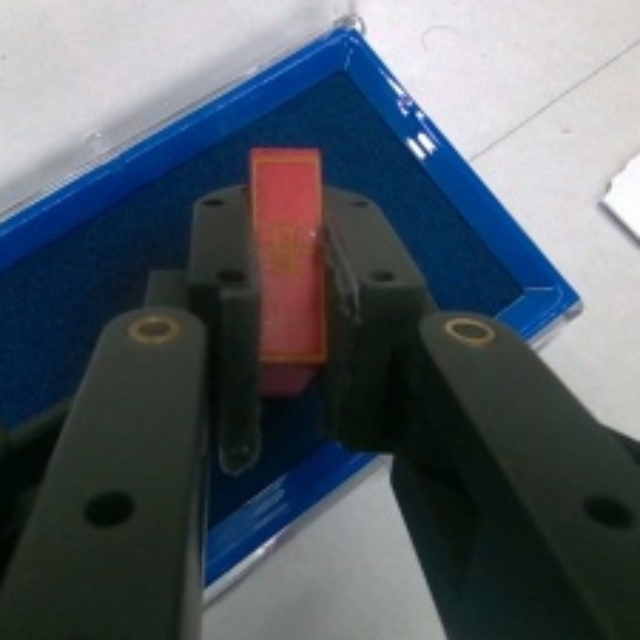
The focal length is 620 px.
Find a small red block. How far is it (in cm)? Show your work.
Location: (288, 263)
Opposite edges: (284, 148), (293, 364)
Apparent size = √((293 - 284)² + (364 - 148)²) = 216 px
Actual size ≈ 3.8 cm
Distance from the camera = focal length × actual size / apparent size = 620 × 3.8 / 216 = 10.9 cm
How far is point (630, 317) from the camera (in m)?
0.15
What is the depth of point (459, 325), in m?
0.08
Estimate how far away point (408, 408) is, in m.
0.09
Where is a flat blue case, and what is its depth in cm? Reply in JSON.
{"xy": [103, 280], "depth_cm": 12.8}
